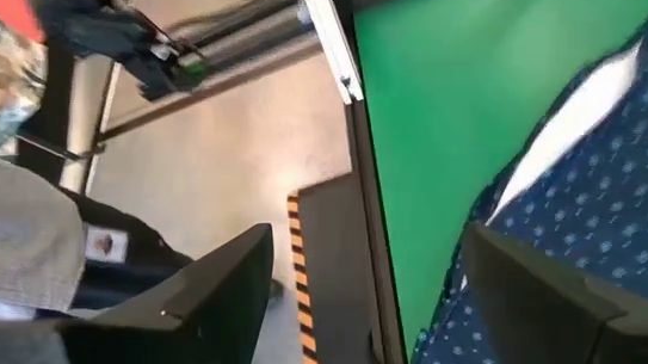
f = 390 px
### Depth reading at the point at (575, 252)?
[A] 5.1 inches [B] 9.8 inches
[B]

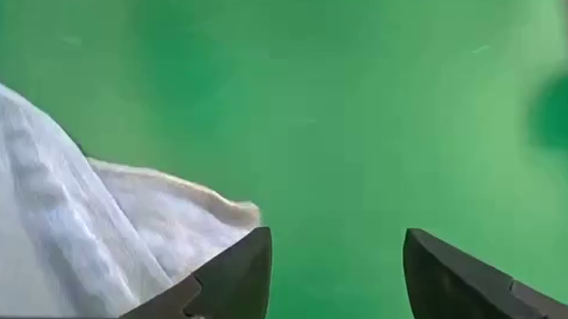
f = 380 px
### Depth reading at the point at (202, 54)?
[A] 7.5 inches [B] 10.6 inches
[A]

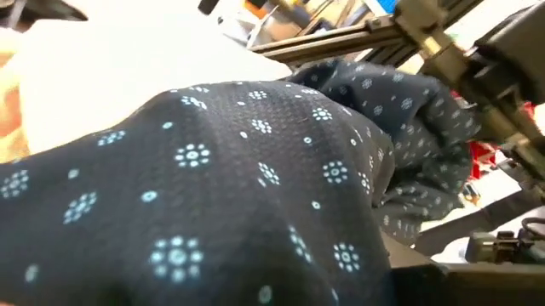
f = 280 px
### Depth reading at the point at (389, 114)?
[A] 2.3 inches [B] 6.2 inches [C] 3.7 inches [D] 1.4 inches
[B]

